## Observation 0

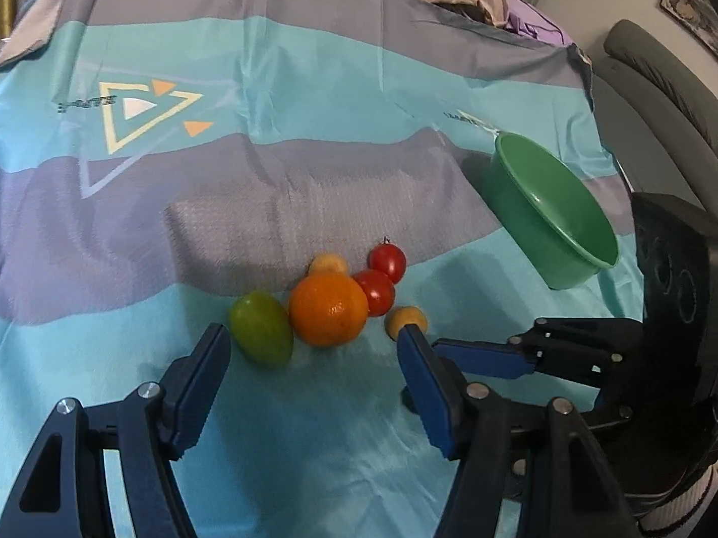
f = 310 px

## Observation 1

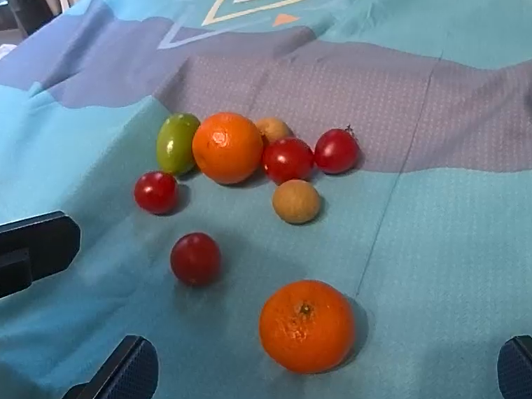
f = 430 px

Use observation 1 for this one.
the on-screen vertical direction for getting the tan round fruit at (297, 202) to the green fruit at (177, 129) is up
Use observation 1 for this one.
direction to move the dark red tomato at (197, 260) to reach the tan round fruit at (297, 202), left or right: right
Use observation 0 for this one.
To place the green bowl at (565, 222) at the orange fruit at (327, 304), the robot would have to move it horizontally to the left in the image.
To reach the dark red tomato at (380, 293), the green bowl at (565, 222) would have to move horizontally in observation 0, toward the left.
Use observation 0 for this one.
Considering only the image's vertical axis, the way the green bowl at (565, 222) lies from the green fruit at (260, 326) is up.
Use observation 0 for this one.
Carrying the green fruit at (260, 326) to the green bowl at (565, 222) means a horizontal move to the right in the frame.
